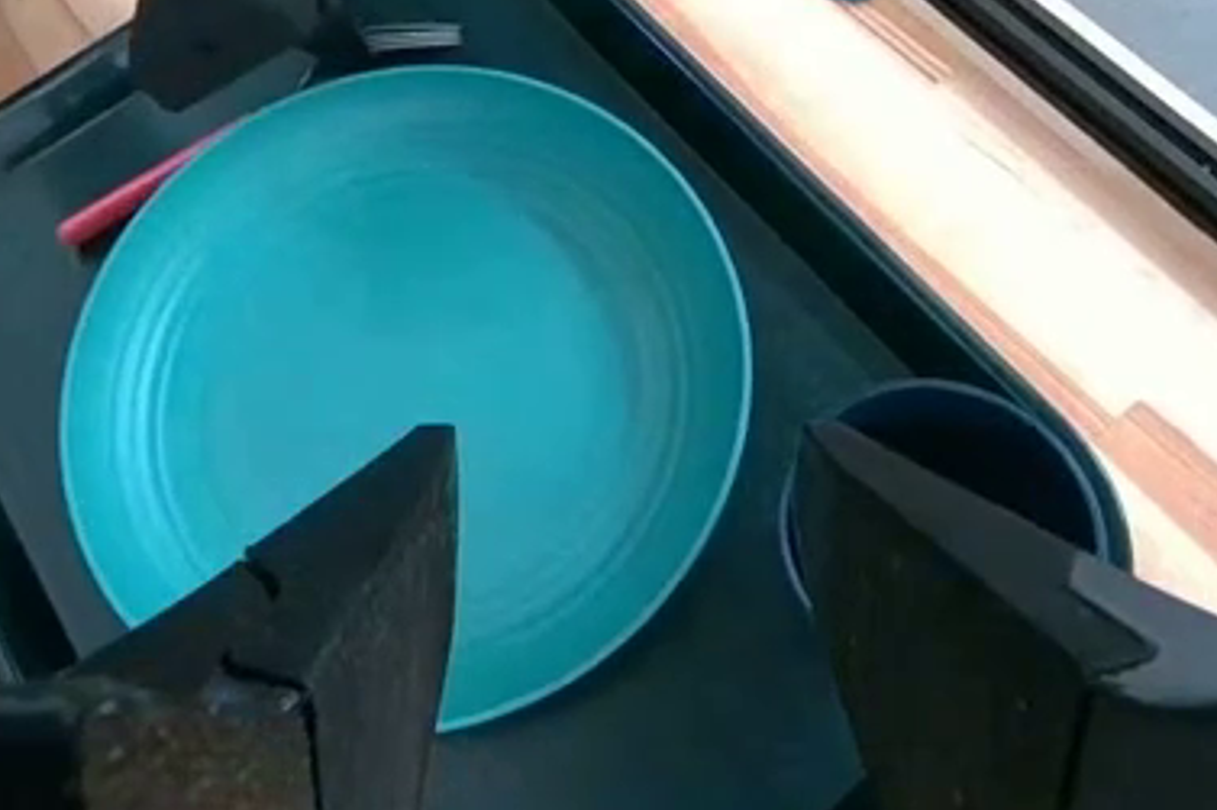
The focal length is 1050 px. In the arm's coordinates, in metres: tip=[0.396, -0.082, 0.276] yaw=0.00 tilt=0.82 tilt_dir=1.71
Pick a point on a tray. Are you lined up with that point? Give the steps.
Tray: at (682, 763)
Spot straight below the gripper: (681, 696)
Error right in the picture ≈ 0.000 m
Error up in the picture ≈ -0.021 m
Picture right, in the arm's axes = (cos(yaw), sin(yaw)) = (cos(0.00), sin(0.00)) = (1.000, 0.000)
Picture up, in the arm's axes = (-sin(yaw), cos(yaw)) = (0.000, 1.000)
Move = error right · picture right + error up · picture up = 0.000 · (1.000, 0.000) + (-0.021) · (0.000, 1.000) = (0.000, -0.021) m
Goal = tip + move = (0.396, -0.082) + (0.000, -0.021) = (0.396, -0.103) m
Length of the move = √(0.000² + (-0.021)²) = 0.021 m
Lined up (within 0.02 m)? 0.021 ≥ 0.02, so no
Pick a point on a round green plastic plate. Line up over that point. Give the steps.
Round green plastic plate: at (430, 256)
Spot straight below the gripper: (681, 696)
Error right in the picture ≈ -0.092 m
Error up in the picture ≈ 0.167 m
Picture right, in the arm's axes = (cos(yaw), sin(yaw)) = (cos(0.00), sin(0.00)) = (1.000, 0.000)
Picture up, in the arm's axes = (-sin(yaw), cos(yaw)) = (0.000, 1.000)
Move = error right · picture right + error up · picture up = -0.092 · (1.000, 0.000) + 0.167 · (0.000, 1.000) = (-0.092, 0.167) m
Goal = tip + move = (0.396, -0.082) + (-0.092, 0.167) = (0.304, 0.085) m
Length of the move = √((-0.092)² + 0.167²) = 0.191 m
Lined up before the move (within 0.02 m)? 0.191 ≥ 0.02, so no
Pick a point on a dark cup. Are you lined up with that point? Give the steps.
Dark cup: at (953, 427)
Spot straight below the gripper: (681, 696)
Error right in the picture ≈ 0.086 m
Error up in the picture ≈ 0.069 m
Picture right, in the arm's axes = (cos(yaw), sin(yaw)) = (cos(0.00), sin(0.00)) = (1.000, 0.000)
Picture up, in the arm's axes = (-sin(yaw), cos(yaw)) = (0.000, 1.000)
Move = error right · picture right + error up · picture up = 0.086 · (1.000, 0.000) + 0.069 · (0.000, 1.000) = (0.086, 0.069) m
Goal = tip + move = (0.396, -0.082) + (0.086, 0.069) = (0.482, -0.013) m
Length of the move = √(0.086² + 0.069²) = 0.110 m
Lined up (within 0.02 m)? 0.110 ≥ 0.02, so no
